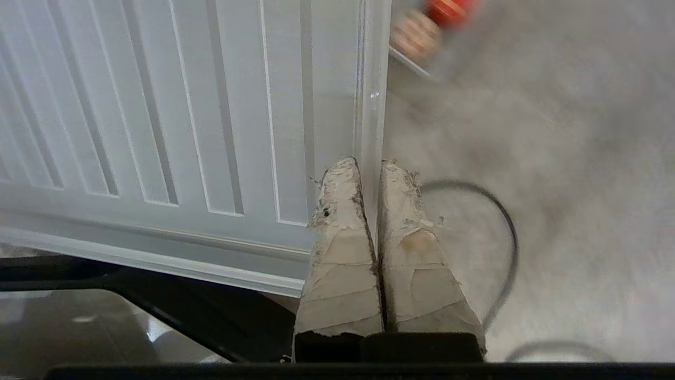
Measured from the camera, the spot at (597,234) is 50.9 cm away.
The z-distance from the camera to the spot at (509,235) is 51.4 cm.
The spot at (577,290) sits 52.6 cm from the camera.
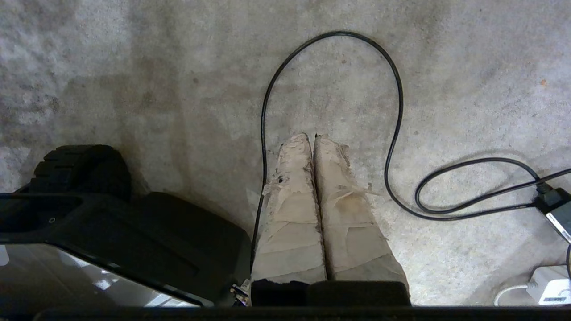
Measured from the camera, the spot at (22,39) is 40.3 cm away.
The z-distance from the camera to the spot at (224,66) is 40.9 cm.
The spot at (258,30) sits 38.7 cm from the camera.
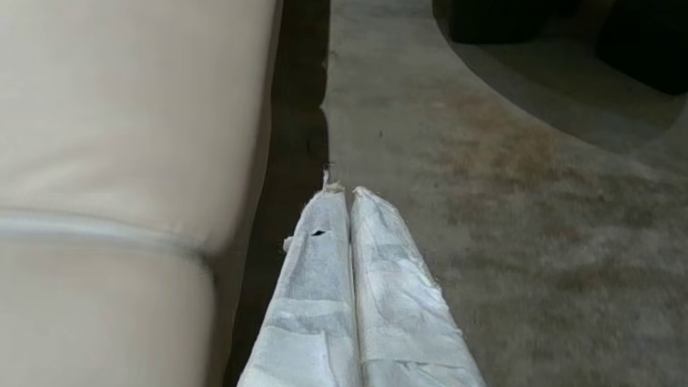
Measured from the camera, the spot at (21,25) is 52.8 cm away.
The z-distance from the camera to the spot at (670,163) is 124.2 cm.
The spot at (356,28) sits 143.7 cm from the camera.
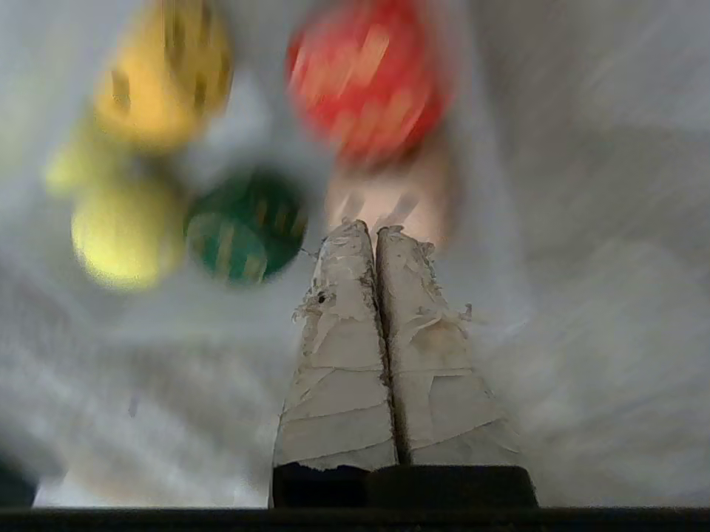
Measured from the camera, the spot at (566,493) is 38.7 cm away.
The z-distance from the camera to the spot at (643,472) is 34.0 cm.
The spot at (613,188) sits 21.8 cm from the camera.
